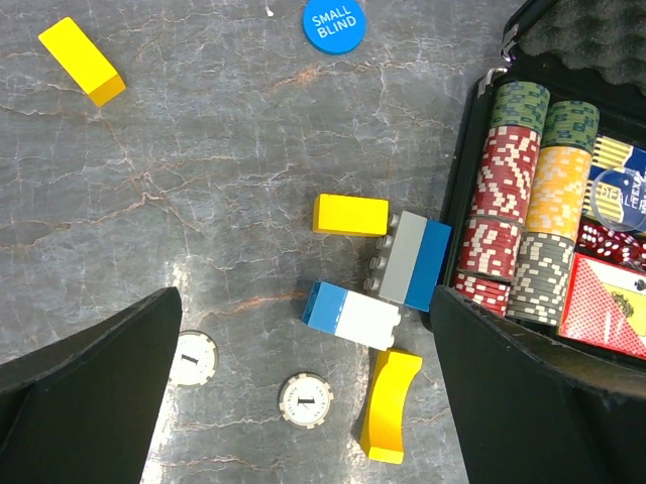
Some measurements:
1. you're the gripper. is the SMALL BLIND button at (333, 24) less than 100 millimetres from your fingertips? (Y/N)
N
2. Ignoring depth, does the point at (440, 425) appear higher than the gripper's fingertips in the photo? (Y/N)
N
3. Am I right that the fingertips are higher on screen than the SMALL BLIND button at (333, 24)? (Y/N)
N
